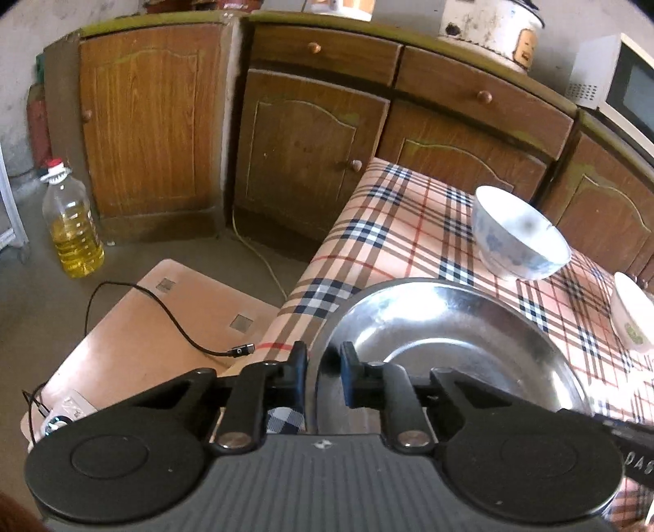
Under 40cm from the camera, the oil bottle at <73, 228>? No.
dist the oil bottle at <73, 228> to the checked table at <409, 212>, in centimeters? 84.1
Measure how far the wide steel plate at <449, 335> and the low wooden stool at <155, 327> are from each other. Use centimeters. 31.6
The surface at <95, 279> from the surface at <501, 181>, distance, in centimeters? 109.9
